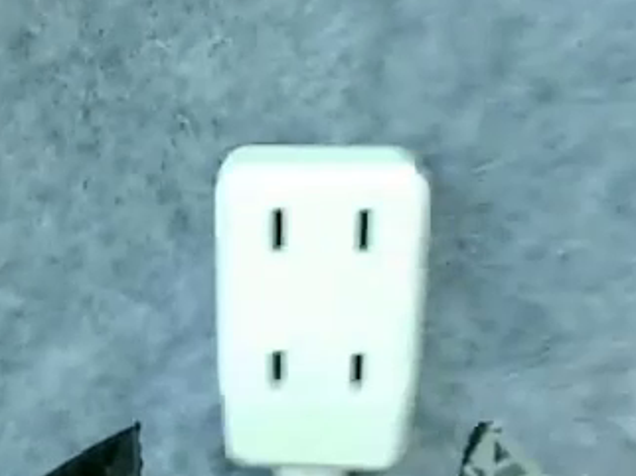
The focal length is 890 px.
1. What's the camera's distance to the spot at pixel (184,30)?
140 mm
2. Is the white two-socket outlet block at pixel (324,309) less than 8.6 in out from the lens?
yes
